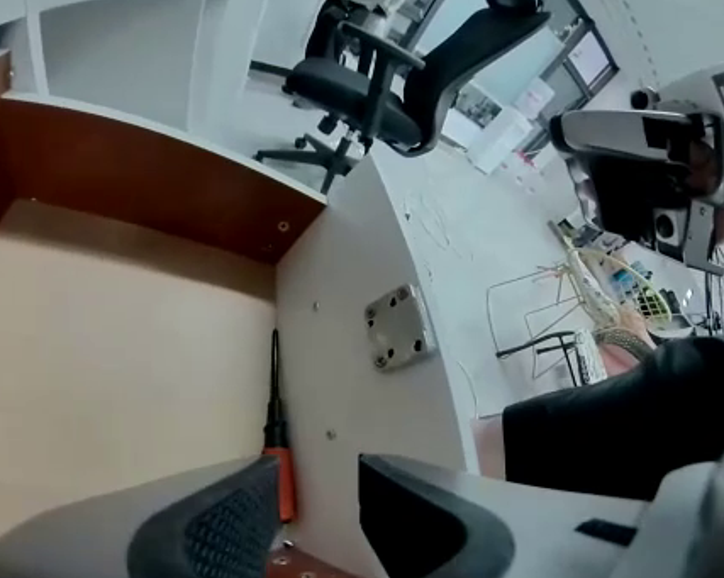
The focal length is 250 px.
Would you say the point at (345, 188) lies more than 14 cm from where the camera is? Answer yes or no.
yes
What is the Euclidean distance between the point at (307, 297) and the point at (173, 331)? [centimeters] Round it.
12
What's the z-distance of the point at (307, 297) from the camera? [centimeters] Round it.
21
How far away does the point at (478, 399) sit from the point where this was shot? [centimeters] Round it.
95
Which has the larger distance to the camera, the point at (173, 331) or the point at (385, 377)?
point at (173, 331)
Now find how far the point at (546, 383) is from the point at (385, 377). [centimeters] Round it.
160
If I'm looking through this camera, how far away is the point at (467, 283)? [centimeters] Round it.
136
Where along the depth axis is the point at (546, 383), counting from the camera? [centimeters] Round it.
126
